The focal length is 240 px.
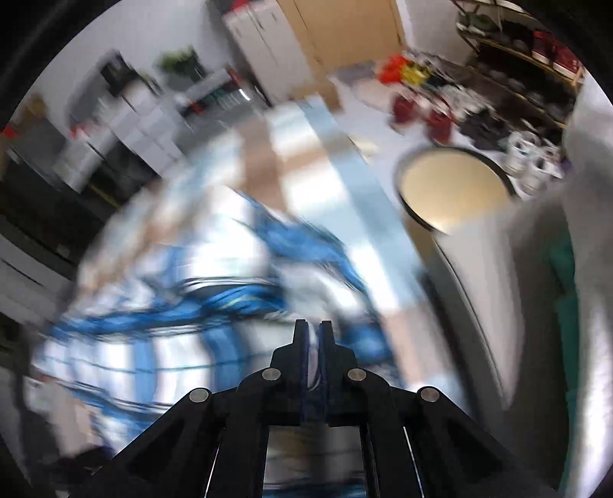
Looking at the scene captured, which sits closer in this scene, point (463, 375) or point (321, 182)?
point (463, 375)

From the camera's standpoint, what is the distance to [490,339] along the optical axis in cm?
9.3

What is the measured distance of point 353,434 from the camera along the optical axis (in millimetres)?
132

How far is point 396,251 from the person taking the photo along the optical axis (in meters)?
0.186

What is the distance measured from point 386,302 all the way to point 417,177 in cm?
33.8

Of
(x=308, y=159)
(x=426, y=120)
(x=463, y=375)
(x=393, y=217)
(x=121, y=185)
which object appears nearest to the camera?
(x=463, y=375)

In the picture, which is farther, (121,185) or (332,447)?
(121,185)

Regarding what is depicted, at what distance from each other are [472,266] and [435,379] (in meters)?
0.083

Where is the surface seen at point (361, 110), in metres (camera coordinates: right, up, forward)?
(0.233, 0.759, 0.962)

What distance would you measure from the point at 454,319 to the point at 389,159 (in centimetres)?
80.0

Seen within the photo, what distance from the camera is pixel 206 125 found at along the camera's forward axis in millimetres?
880

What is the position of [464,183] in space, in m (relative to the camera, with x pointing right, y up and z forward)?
(0.288, 0.156, 0.363)

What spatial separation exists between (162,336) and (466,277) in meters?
0.265

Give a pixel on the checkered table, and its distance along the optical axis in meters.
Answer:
[307,153], 0.277 meters

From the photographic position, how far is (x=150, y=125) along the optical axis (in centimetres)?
91.5

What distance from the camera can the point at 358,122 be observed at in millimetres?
925

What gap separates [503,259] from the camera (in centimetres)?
10.7

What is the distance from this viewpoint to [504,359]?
0.281 ft
